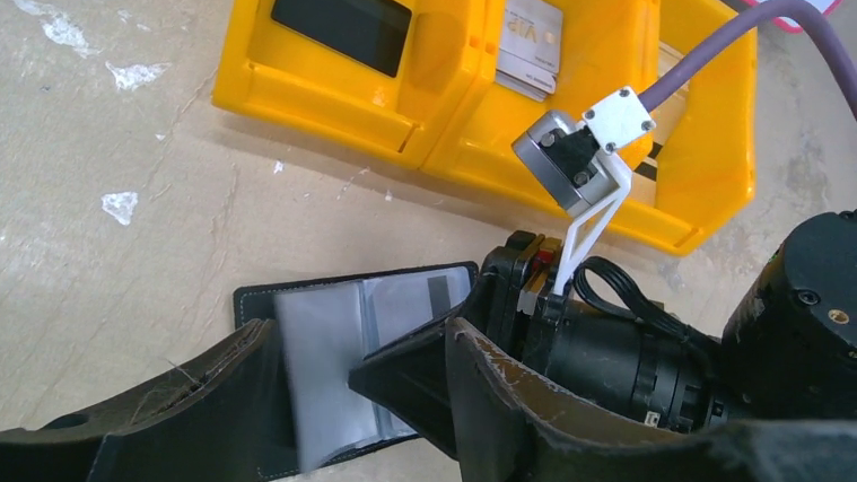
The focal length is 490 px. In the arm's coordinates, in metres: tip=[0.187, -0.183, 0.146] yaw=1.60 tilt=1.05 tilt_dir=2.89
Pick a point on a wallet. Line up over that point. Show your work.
Wallet: at (340, 315)
Spot straight below the gripper: (265, 328)
Gap right in the image ≈ 0.040 m
Gap up in the image ≈ 0.007 m
Image right, in the arm's axes = (cos(yaw), sin(yaw)) = (cos(1.60), sin(1.60)) = (-0.029, 1.000)
Image up, in the arm's axes = (-sin(yaw), cos(yaw)) = (-1.000, -0.029)
Move = gap right × image right + gap up × image up = 0.040 × (-0.029, 1.000) + 0.007 × (-1.000, -0.029) = (-0.008, 0.040) m
Target = tip + move = (0.187, -0.183) + (-0.008, 0.040) = (0.179, -0.143) m
Distance to move = √((-0.008)² + 0.040²) = 0.041 m
Already lined up (within 0.02 m)? 0.041 ≥ 0.02, so no
